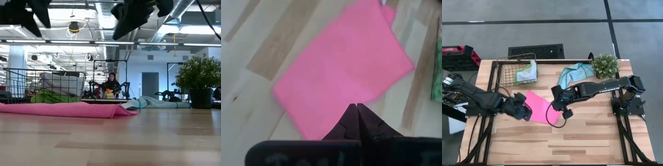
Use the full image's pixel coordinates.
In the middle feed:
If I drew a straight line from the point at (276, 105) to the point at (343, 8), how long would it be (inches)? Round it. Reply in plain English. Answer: The actual distance between the point at (276, 105) and the point at (343, 8) is close to 10 inches.
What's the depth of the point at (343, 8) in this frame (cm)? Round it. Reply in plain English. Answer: Looking through the camera, the point at (343, 8) is about 32 centimeters away.
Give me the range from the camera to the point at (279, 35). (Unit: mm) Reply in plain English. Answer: Along the camera's viewing axis, the point at (279, 35) is 279 millimeters out.
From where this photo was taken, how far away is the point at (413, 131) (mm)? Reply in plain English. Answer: In camera coordinates, the point at (413, 131) has a depth of 310 millimeters.
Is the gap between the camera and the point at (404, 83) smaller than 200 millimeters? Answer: no
